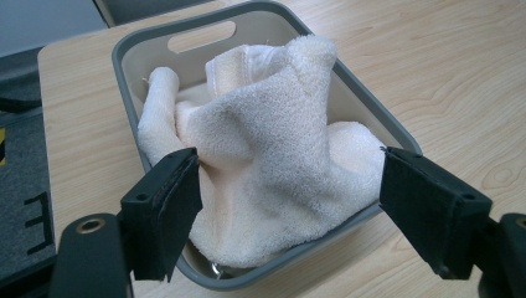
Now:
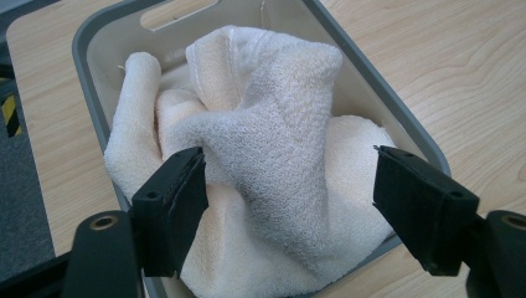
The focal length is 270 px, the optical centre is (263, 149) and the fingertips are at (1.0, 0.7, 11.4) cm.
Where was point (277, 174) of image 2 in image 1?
[292, 118]
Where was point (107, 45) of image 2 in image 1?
[138, 58]
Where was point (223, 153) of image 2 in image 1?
[248, 110]
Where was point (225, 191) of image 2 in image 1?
[235, 173]
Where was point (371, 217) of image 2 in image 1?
[362, 177]
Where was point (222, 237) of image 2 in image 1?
[230, 213]
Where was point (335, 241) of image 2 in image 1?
[335, 178]
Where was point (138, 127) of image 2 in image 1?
[165, 111]
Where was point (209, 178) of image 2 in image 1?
[225, 152]
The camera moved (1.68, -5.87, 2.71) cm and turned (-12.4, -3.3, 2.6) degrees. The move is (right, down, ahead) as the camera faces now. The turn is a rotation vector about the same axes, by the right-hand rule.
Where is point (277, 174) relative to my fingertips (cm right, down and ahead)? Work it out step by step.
Same point in image 1: (292, 118)
Lens distortion: small
With the camera's turn undone = (292, 118) rotated by (12.4, 3.3, -2.6) degrees = (307, 54)
Parallax in y = 54 - 174 = -120 px
Pixels from centre = 54 - 149 = -95 px
Depth = (focal length × move down - pixels from centre × move ahead) / parallax = (270 × (-5.87) - (-95) × 2.71) / (-120) = (-1584.9 - (-257.45)) / (-120) = -1327.45 / (-120) = 11.1 cm
Right of the camera = (x - centre x) × depth / focal length = (277 - 263) × 11.1 / 270 = 0.6 cm
Down from the camera = (y - centre y) × depth / focal length = (174 - 149) × 11.1 / 270 = 1.0 cm
Offset = (right, down, depth) - fingertips = (0.6, 1.0, 11.1) - (1.0, 0.7, 11.4) = (-0.4, 0.3, -0.3) cm
Would the fingertips close on that exact spot? yes
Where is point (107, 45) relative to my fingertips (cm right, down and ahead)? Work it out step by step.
Same point in image 1: (138, 58)
Lens distortion: small
With the camera's turn undone = (138, 58) rotated by (12.4, 3.3, -2.6) degrees = (139, -4)
Parallax in y = -4 - 45 = -49 px
Pixels from centre = -4 - 149 = -153 px
Depth = (focal length × move down - pixels from centre × move ahead) / parallax = (270 × (-5.87) - (-153) × 2.71) / (-49) = (-1584.9 - (-414.63)) / (-49) = -1170.27 / (-49) = 23.9 cm
Right of the camera = (x - centre x) × depth / focal length = (107 - 263) × 23.9 / 270 = -13.8 cm
Down from the camera = (y - centre y) × depth / focal length = (45 - 149) × 23.9 / 270 = -9.2 cm
Offset = (right, down, depth) - fingertips = (-13.8, -9.2, 23.9) - (1.0, 0.7, 11.4) = (-14.8, -9.9, 12.5) cm
Would the fingertips close on that exact spot? no
